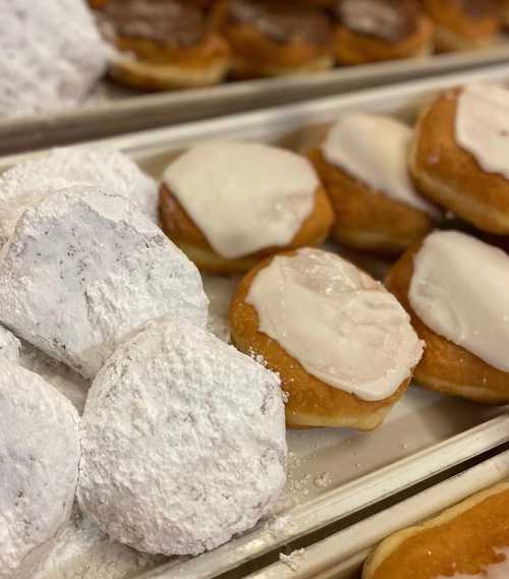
Can you estimate how wide the powdered sugar donut at (180, 442) actually is, in centimetres? Just the number.
9.2

Estimate depth: the powdered sugar donut at (180, 442). In centimetres, please. Just the number.
42.9

